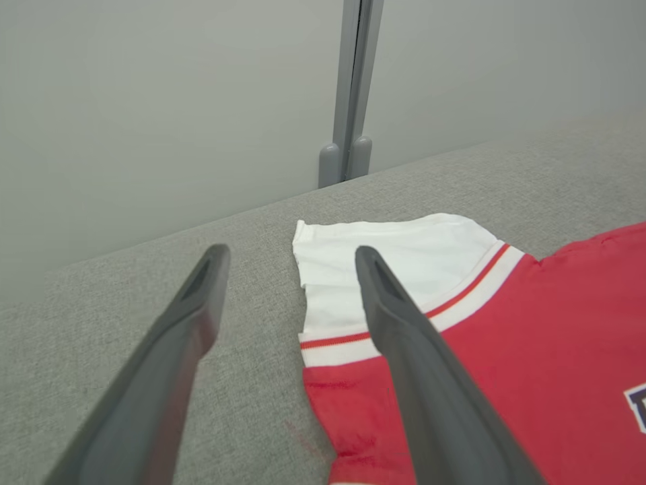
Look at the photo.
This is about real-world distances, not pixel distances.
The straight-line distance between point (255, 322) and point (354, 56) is 17.9 in.
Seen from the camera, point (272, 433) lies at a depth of 6.4 in.
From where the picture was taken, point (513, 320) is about 8.3 in away.
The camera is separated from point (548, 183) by 12.6 in.
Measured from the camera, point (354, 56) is 19.7 in away.
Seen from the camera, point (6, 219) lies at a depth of 17.6 in.
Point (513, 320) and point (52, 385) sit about 10.8 in from each other.
